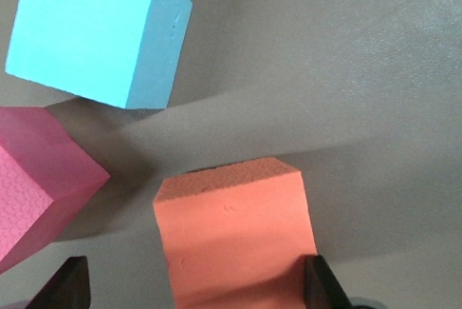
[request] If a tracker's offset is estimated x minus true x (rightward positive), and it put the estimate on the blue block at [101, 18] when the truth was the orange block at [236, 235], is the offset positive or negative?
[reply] negative
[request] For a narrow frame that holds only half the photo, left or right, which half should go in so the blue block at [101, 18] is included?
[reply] left
